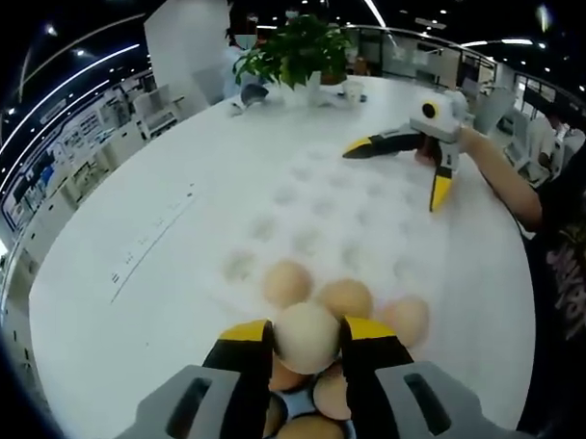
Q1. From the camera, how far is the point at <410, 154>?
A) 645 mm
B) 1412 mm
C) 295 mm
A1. C

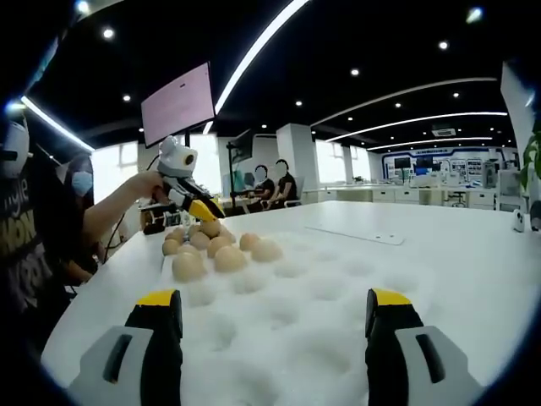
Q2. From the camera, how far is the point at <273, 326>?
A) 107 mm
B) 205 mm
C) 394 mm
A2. A

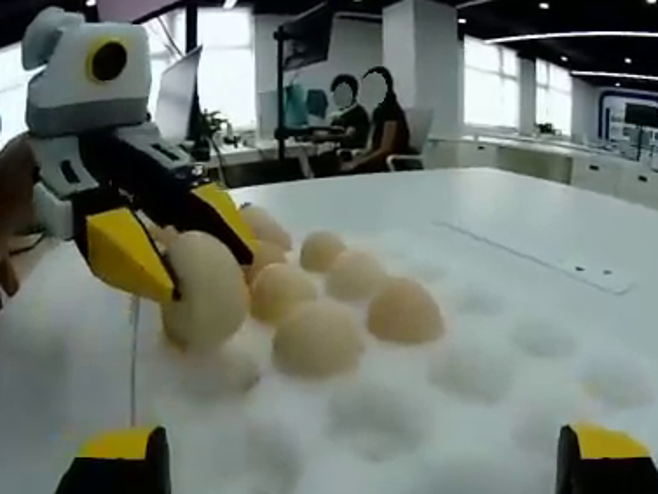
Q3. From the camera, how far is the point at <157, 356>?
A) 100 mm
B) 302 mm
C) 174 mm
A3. C

